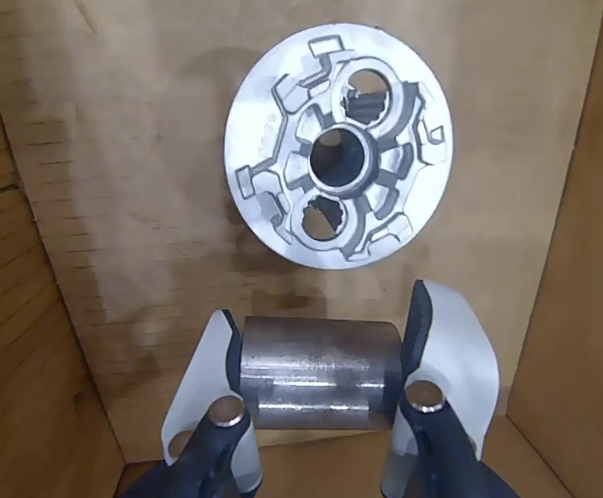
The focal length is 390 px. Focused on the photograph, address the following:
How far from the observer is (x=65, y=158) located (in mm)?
151

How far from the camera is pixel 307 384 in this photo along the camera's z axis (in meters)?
0.10

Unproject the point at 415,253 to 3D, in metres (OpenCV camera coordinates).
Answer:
(0.051, 0.005, 0.175)

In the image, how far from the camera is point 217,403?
0.09 metres

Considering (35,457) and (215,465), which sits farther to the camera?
(35,457)

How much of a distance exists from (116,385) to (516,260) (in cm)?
19.9

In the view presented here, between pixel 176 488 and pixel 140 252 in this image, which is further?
pixel 140 252

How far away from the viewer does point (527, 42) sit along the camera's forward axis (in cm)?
14.9

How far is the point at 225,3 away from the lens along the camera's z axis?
140mm

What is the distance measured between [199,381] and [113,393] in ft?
0.38

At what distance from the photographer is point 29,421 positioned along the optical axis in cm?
13.6

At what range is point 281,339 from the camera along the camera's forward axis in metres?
0.11

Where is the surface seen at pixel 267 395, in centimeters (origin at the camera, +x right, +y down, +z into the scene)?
(-1.0, 4.1, 10.3)

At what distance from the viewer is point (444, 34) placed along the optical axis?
0.15 metres

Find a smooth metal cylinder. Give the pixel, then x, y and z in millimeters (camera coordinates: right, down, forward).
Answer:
[316,372], at (3, 35, 104)

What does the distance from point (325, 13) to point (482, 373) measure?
129 millimetres

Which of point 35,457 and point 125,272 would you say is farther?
point 125,272

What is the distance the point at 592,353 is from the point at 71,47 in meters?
0.23
